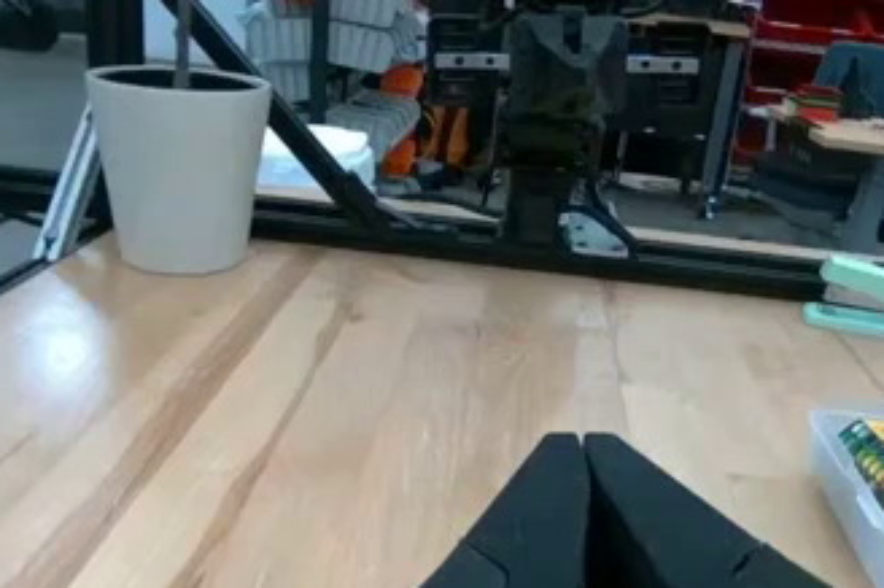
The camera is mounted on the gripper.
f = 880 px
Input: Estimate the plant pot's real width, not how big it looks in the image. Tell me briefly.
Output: Approximately 0.107 m.
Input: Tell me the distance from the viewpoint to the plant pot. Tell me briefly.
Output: Looks like 0.602 m.
